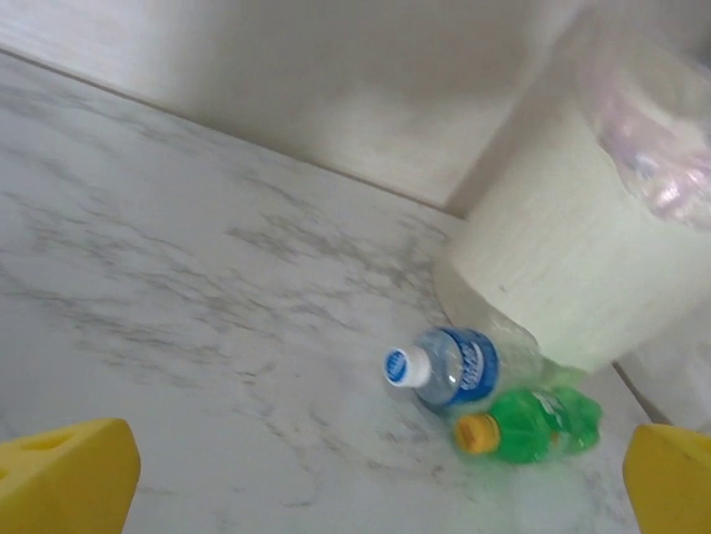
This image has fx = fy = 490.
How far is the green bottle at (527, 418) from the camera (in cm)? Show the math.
True span ≈ 5.8 cm
Endpoints: (527, 388), (529, 462)
Span in the image = √((529 − 527)² + (462 − 388)²) = 74 px
Distance = focal length × true span / span in the image = 490 × 5.8 / 74 = 38.4 cm
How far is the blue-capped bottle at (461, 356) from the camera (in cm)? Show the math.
True span ≈ 6.0 cm
Endpoints: (455, 328), (471, 402)
Span in the image = √((471 − 455)² + (402 − 328)²) = 76 px
Distance = focal length × true span / span in the image = 490 × 6.0 / 76 = 38.7 cm
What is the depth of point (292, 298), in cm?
40.8
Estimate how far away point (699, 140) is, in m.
0.36
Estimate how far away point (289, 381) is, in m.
0.35
